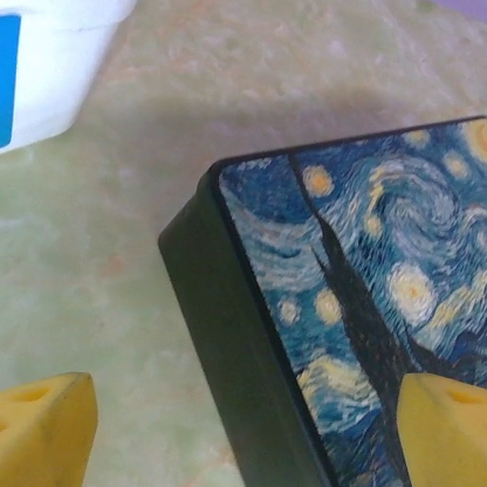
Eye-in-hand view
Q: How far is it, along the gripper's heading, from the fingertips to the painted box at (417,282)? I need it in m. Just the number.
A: 0.124
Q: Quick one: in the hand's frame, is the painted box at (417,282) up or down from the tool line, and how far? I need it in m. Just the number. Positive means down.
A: 0.069
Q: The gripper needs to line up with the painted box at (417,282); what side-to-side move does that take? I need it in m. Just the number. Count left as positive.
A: -0.087
